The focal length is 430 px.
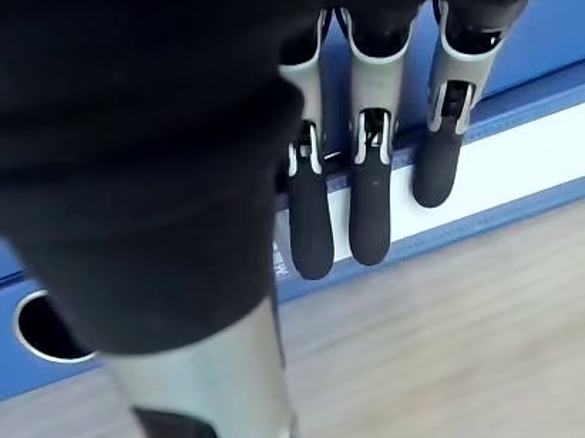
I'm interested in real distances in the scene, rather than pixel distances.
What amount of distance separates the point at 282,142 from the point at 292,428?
41mm

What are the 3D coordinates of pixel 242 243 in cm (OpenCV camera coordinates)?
(-0.5, 0.3, 4.8)

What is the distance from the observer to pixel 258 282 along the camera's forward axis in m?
0.051

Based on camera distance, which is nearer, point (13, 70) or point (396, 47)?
point (13, 70)

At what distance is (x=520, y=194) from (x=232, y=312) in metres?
0.124

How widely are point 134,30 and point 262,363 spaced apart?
0.038 metres

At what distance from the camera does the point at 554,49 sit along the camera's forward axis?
0.136 metres

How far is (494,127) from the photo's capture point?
130 mm

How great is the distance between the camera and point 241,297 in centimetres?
5.0

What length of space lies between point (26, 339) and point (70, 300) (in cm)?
11.4

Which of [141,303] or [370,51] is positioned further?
[370,51]

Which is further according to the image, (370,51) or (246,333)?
(370,51)

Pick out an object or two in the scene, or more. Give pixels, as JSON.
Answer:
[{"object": "flat blue folder", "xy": [564, 138]}]

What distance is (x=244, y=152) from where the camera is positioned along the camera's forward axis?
4.7cm

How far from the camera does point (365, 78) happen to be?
0.368 feet

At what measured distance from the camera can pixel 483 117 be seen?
131 mm

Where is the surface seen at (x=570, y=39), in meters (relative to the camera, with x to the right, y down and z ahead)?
(0.087, -0.057, 0.135)

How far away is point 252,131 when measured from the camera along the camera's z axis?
1.90 inches
